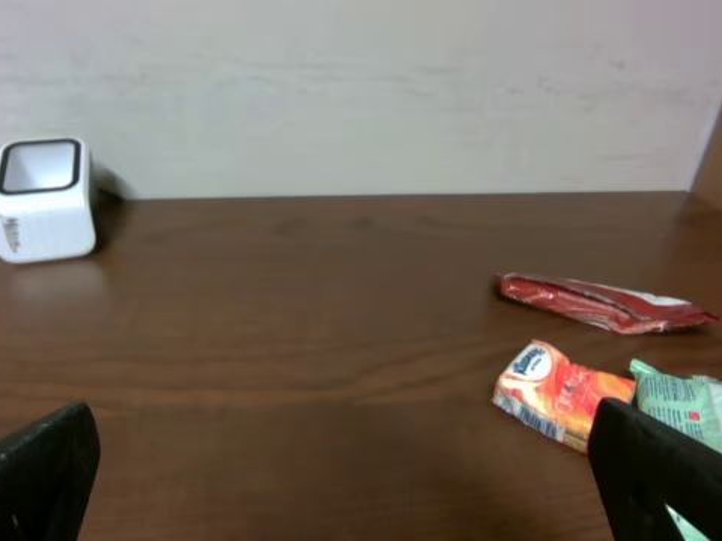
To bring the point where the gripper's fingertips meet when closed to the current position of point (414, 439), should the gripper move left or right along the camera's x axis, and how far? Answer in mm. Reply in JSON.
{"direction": "right", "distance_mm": 37}

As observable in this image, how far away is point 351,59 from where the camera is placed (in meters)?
0.543

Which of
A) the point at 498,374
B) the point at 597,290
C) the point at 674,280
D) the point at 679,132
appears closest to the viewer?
the point at 498,374

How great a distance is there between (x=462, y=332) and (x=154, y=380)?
23.7 centimetres

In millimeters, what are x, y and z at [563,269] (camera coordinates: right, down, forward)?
(200, -1, 493)

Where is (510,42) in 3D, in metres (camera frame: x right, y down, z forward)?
(0.170, -0.259, 0.558)

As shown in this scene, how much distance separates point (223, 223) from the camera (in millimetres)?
545

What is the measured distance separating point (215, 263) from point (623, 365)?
36.0 centimetres

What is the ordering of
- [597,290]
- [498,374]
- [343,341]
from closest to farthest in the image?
[498,374] < [343,341] < [597,290]

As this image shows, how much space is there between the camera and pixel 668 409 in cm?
29.3

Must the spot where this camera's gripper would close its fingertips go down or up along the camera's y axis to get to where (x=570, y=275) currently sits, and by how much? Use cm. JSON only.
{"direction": "up", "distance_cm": 2.9}

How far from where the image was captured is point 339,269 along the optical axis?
47.3 cm

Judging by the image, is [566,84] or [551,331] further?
[566,84]

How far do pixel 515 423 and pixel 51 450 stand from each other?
295 mm

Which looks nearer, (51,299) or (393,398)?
(393,398)

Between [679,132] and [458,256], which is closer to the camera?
[458,256]

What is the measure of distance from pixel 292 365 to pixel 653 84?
565 mm

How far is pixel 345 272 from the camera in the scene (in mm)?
468

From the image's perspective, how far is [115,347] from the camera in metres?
0.361

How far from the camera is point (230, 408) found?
317 millimetres

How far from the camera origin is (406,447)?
0.299 metres

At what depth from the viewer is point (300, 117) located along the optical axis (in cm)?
56.8

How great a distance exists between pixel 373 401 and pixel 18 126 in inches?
20.01

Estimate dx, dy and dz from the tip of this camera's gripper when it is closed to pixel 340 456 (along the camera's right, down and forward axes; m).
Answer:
(-0.008, 0.076, 0.196)

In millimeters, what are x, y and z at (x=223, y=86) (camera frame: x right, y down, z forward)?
(-155, -207, 539)

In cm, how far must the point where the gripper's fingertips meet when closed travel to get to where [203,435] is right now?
23.3

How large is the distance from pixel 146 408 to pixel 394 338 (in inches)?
7.33
